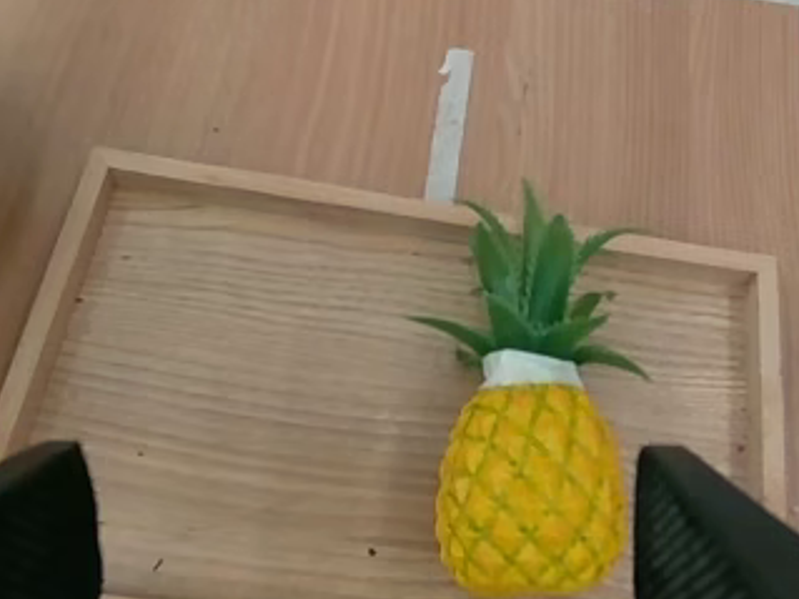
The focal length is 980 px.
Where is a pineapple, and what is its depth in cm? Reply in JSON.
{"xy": [532, 479], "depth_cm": 27.4}
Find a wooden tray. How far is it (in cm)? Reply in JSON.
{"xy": [244, 379], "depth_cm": 33.8}
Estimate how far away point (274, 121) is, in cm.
39.9
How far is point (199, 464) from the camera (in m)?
0.322
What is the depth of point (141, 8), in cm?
42.0
